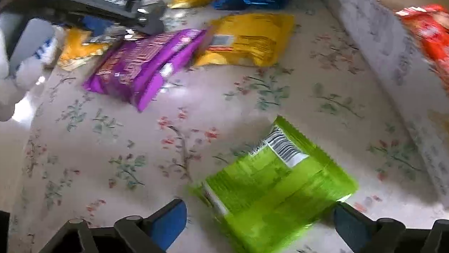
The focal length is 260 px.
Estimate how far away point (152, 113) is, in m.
0.21
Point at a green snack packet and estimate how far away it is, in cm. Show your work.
Pixel: (280, 188)
Edges: (226, 231), (321, 149)
Size in the image = √((321 - 226)² + (231 - 149)²) = 125 px
True size ≈ 7.3 cm
Depth = focal length · true size / size in the image = 260 · 7.3 / 125 = 15.2 cm
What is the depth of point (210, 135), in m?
0.19
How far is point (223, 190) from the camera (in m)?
0.15
